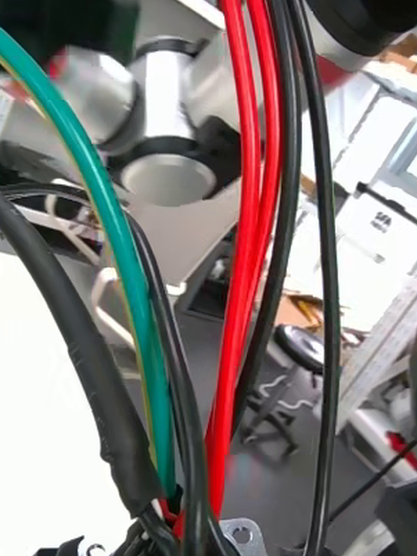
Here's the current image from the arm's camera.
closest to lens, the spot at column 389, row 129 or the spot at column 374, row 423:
spot at column 374, row 423
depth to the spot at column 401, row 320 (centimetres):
249
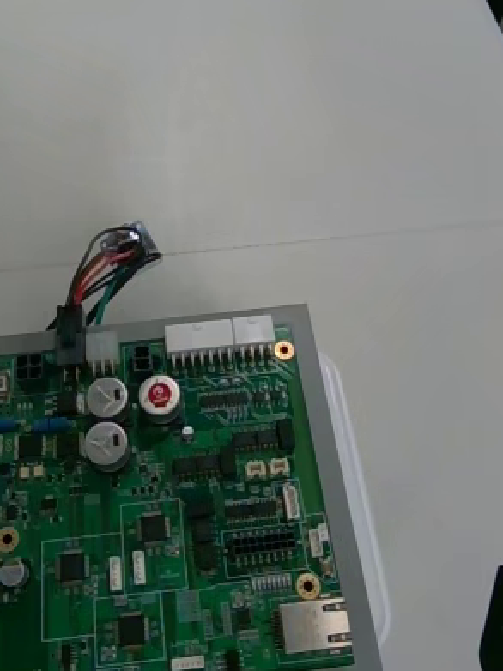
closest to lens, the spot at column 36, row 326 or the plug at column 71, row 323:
plug at column 71, row 323
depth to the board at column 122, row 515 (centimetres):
29
